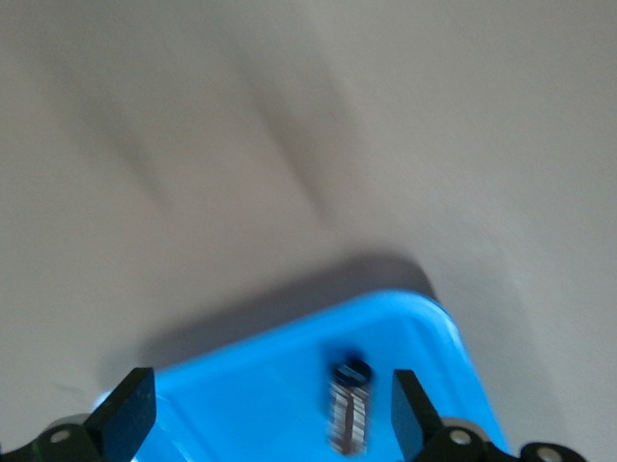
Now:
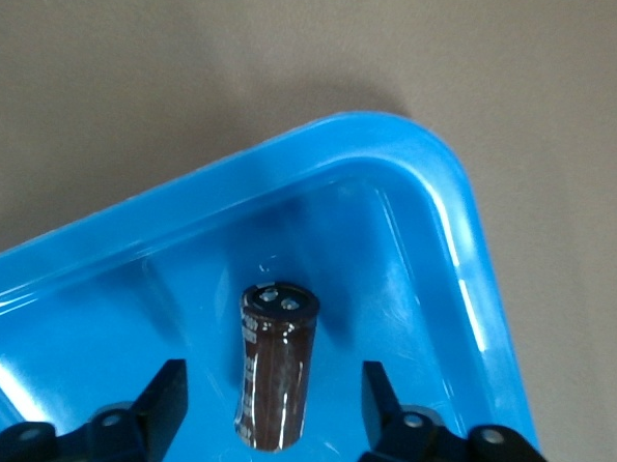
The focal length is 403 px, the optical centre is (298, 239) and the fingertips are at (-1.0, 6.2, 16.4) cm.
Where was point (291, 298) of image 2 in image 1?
[360, 373]
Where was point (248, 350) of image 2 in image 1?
[333, 401]
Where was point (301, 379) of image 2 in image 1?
[364, 414]
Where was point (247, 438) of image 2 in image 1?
[334, 449]
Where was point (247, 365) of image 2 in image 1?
[332, 408]
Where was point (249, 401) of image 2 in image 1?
[335, 428]
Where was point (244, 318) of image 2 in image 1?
[331, 384]
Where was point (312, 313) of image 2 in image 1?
[371, 381]
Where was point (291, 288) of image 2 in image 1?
[358, 363]
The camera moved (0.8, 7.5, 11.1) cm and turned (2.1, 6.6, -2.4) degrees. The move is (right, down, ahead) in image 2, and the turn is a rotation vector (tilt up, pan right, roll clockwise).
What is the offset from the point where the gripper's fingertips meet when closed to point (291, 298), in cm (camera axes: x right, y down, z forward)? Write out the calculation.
In image 1: (360, 373)
Lens distortion: small
Corrected for the turn = (360, 373) rotated by (-2.1, -6.6, 2.4) degrees = (308, 390)
Parallax in y = 390 − 298 = 92 px
Pixels from centre = 390 − 239 = 151 px
Depth = (focal length × move down − pixels from centre × move ahead) / parallax = (403 × 7.5 − 151 × 11.1) / 92 = (3022.5 − 1676.1) / 92 = 1346.4 / 92 = 14.6 cm
Right of the camera = (x − centre x) × depth / focal length = (291 − 298) × 14.6 / 403 = -0.3 cm
Down from the camera = (y − centre y) × depth / focal length = (298 − 239) × 14.6 / 403 = 2.1 cm
Offset = (right, down, depth) − fingertips = (-0.3, 2.1, 14.6) − (-1.0, 6.2, 16.4) = (0.7, -4.1, -1.8) cm
Between the fingers? no
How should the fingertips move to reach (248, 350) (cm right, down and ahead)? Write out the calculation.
In image 1: (333, 401)
Lens distortion: small
Corrected for the turn = (333, 401) rotated by (-2.1, -6.6, 2.4) degrees = (279, 418)
Parallax in y = 418 − 350 = 68 px
Pixels from centre = 418 − 239 = 179 px
Depth = (focal length × move down − pixels from centre × move ahead) / parallax = (403 × 7.5 − 179 × 11.1) / 68 = (3022.5 − 1986.9) / 68 = 1035.6 / 68 = 15.2 cm
Right of the camera = (x − centre x) × depth / focal length = (248 − 298) × 15.2 / 403 = -1.9 cm
Down from the camera = (y − centre y) × depth / focal length = (350 − 239) × 15.2 / 403 = 4.2 cm
Offset = (right, down, depth) − fingertips = (-1.9, 4.2, 15.2) − (-1.0, 6.2, 16.4) = (-0.9, -2.0, -1.2) cm
Between the fingers? no
